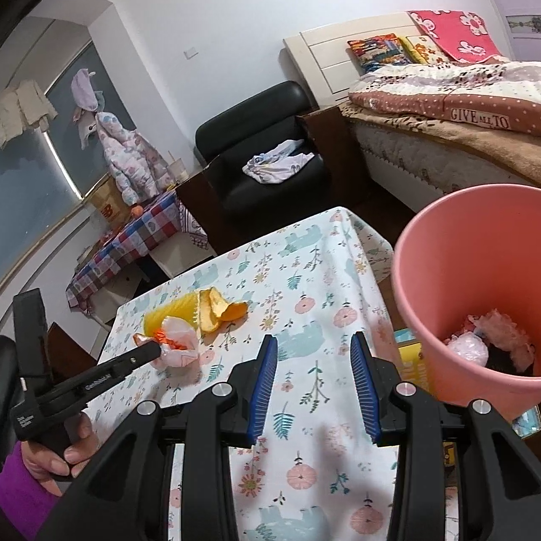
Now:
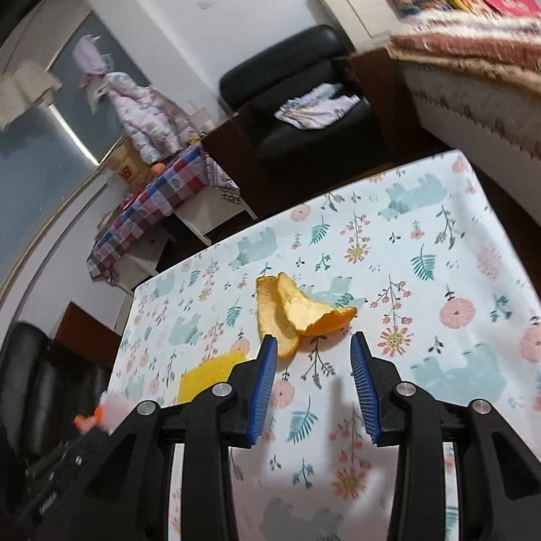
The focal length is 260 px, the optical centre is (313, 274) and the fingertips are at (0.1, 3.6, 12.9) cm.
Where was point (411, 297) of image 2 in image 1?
[282, 299]
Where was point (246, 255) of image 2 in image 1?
[198, 282]
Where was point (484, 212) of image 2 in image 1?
[338, 246]
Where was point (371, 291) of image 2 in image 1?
[262, 298]
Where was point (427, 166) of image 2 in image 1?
[315, 219]
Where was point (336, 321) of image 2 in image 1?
[237, 311]
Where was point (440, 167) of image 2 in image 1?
[323, 219]
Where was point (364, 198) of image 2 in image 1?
[272, 243]
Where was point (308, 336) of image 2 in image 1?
[222, 320]
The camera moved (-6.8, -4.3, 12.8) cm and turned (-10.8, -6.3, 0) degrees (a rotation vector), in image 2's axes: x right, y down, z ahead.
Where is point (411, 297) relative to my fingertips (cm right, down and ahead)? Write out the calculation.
Same point in image 1: (282, 299)
Lens distortion: small
Without the rotation = (282, 299) rotated by (10.8, 6.3, 0) degrees = (311, 250)
Disparity in x = 311 - 411 = -100 px
Pixels from centre = 311 - 313 = -2 px
Depth = (focal length · move right - pixels from centre · move ahead) / disparity = (260 · (-6.8) - (-2) · 12.8) / (-100) = (-1768 - (-25.6)) / (-100) = -1742.4 / (-100) = 17.4 cm
Right of the camera ≈ 6.9 cm
Down from the camera ≈ 1.6 cm
From the fingertips = (right, down, depth) - fingertips = (6.9, 1.6, 17.4) - (0.1, 3.6, 12.9) = (6.8, -2.0, 4.5) cm
Between the fingers? no
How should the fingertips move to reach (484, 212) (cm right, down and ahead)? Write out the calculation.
Same point in image 1: (338, 246)
Lens distortion: too large to triangulate
Estimated depth ≈ 16.3 cm
Right of the camera ≈ 13.1 cm
Down from the camera ≈ -4.7 cm
From the fingertips = (right, down, depth) - fingertips = (13.1, -4.7, 16.3) - (0.1, 3.6, 12.9) = (13.0, -8.3, 3.4) cm
Between the fingers? no
